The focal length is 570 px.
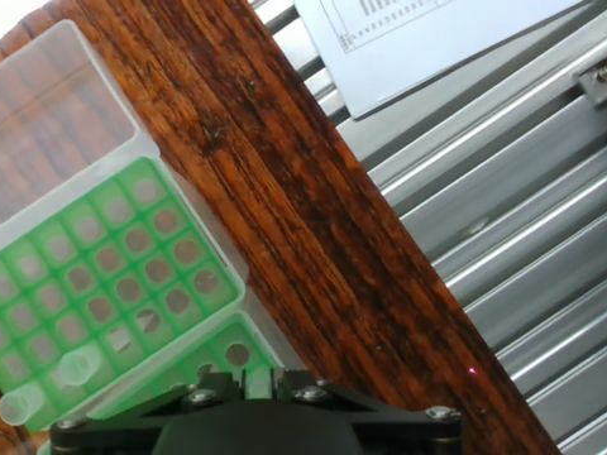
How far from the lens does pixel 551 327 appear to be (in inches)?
16.61

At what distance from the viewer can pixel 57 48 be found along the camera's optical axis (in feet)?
1.050

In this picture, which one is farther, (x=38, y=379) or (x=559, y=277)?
(x=559, y=277)

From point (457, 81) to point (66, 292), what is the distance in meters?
0.298

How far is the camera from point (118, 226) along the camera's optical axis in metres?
0.272

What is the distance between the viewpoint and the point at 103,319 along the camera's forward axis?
0.271 m

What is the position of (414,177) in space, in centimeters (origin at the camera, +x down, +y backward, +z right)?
(-3.6, -41.5, 7.9)

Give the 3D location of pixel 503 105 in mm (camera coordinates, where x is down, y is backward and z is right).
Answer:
(-87, -417, 142)

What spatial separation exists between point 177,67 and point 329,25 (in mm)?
112

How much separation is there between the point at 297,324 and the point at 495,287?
0.470 feet

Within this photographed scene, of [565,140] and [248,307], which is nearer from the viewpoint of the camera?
[248,307]

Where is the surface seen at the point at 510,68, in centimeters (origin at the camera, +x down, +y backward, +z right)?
(-11.3, -41.6, 14.6)

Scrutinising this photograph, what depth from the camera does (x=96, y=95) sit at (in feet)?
1.301

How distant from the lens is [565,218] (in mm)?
421

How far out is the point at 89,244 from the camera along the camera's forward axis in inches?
10.70

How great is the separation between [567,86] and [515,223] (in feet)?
0.339

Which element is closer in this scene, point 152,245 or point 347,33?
point 152,245

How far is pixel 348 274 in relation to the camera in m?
0.413

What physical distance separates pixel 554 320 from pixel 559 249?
0.166 ft

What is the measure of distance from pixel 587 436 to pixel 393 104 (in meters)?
0.275

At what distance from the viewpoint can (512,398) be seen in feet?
1.377
